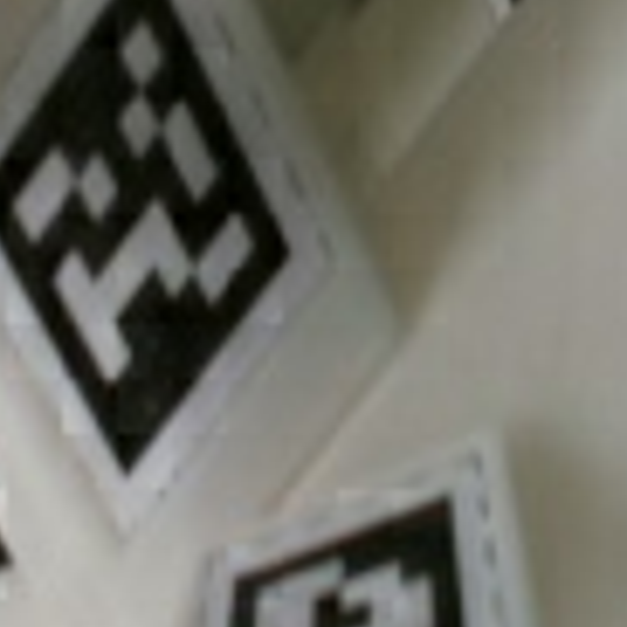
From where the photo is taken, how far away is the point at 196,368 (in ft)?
0.327

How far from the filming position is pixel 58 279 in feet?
0.320

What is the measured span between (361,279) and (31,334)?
3.0cm

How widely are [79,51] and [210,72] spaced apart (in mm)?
11

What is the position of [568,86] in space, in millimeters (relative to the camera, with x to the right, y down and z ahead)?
(24, -12, 100)

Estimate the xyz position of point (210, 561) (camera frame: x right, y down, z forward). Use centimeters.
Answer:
(-0.9, 1.3, 9.8)

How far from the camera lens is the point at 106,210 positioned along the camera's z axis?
3.79 inches

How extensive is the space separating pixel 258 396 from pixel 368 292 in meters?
0.012

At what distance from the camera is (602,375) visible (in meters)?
0.103

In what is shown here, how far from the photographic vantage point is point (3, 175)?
9.5 centimetres

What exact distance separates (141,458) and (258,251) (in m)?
0.016

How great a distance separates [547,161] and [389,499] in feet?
0.075

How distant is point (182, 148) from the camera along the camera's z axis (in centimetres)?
9.5

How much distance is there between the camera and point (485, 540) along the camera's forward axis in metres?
0.087

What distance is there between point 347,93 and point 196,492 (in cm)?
7.0

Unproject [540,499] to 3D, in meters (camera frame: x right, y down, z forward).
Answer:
(0.022, 0.010, 0.105)

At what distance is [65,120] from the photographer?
94 mm

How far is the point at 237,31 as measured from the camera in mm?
94
